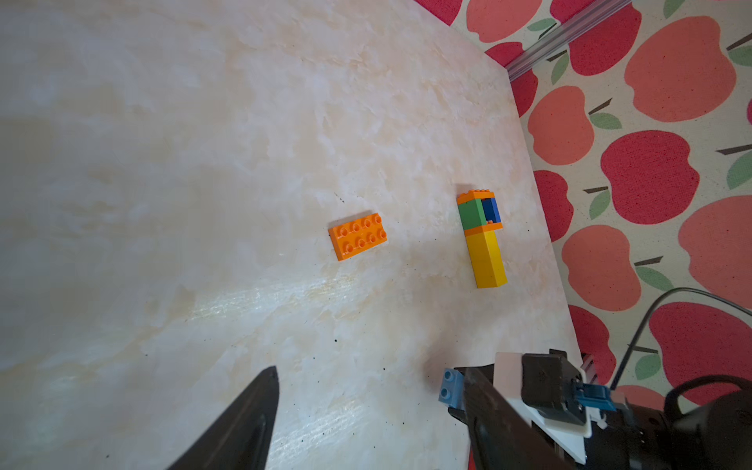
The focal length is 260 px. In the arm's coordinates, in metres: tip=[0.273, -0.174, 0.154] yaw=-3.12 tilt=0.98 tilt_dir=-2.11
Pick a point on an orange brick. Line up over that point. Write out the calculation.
Orange brick: pixel (361, 234)
Spot straight below the gripper: (256, 348)
Offset right in the image ≈ 0.091 m
Offset up in the image ≈ 0.100 m
Image right, in the arm's axes = (cos(yaw), sin(yaw)) = (cos(-3.12), sin(-3.12)) = (-1.000, -0.022)
Image up, in the arm's axes = (-sin(yaw), cos(yaw)) = (0.022, -1.000)
Move = offset right * image right + offset up * image up = 0.091 * (-1.000, -0.022) + 0.100 * (0.022, -1.000) = (-0.089, -0.102) m
New position = tip + move = (0.273, -0.174) + (-0.089, -0.102) = (0.184, -0.276) m
Distance to move = sqrt((-0.089)^2 + (-0.102)^2) = 0.135 m
Lined up before moving (within 0.02 m)? 0.135 >= 0.02, so no
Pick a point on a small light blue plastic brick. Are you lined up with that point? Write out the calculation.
Small light blue plastic brick: pixel (450, 395)
Spot straight below the gripper: (256, 348)
Offset right in the image ≈ 0.184 m
Offset up in the image ≈ -0.050 m
Image right, in the arm's axes = (cos(yaw), sin(yaw)) = (cos(-3.12), sin(-3.12)) = (-1.000, -0.022)
Image up, in the arm's axes = (-sin(yaw), cos(yaw)) = (0.022, -1.000)
Move = offset right * image right + offset up * image up = 0.184 * (-1.000, -0.022) + (-0.050) * (0.022, -1.000) = (-0.185, 0.046) m
New position = tip + move = (0.273, -0.174) + (-0.185, 0.046) = (0.088, -0.128) m
Distance to move = sqrt((-0.185)^2 + 0.046^2) = 0.191 m
Lined up (within 0.02 m)? 0.191 >= 0.02, so no
